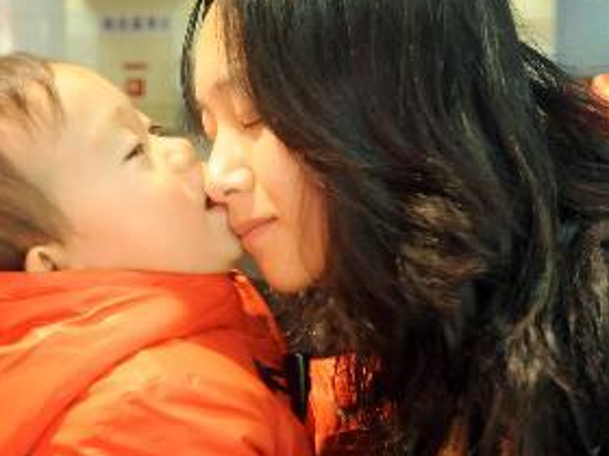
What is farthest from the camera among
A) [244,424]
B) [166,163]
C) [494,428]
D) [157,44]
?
[157,44]

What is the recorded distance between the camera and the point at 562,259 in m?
0.70

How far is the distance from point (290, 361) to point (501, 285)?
342 millimetres

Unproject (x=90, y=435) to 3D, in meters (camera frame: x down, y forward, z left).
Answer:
(0.15, 0.82, 0.15)

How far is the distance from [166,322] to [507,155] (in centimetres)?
30

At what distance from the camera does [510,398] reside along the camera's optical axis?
67cm

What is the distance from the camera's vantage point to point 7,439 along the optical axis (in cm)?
85

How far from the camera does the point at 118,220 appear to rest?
3.18 ft

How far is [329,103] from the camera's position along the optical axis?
0.71 meters

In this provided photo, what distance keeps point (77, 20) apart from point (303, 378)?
12.4 metres

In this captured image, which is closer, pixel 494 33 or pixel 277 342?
pixel 494 33

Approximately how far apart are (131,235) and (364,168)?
319mm

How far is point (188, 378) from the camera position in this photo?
843 mm

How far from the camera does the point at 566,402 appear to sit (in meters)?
0.68

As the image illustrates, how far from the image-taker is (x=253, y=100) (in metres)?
0.74

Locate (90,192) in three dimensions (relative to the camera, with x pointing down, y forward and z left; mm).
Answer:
(-29, 964, 174)

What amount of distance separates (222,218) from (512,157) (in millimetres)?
332

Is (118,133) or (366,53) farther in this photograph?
(118,133)

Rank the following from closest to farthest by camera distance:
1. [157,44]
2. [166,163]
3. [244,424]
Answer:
[244,424], [166,163], [157,44]

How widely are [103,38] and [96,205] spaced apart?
39.9 feet

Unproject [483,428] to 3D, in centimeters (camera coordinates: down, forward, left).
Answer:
(12, 72, -11)

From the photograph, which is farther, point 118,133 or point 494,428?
point 118,133

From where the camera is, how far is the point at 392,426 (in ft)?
2.74
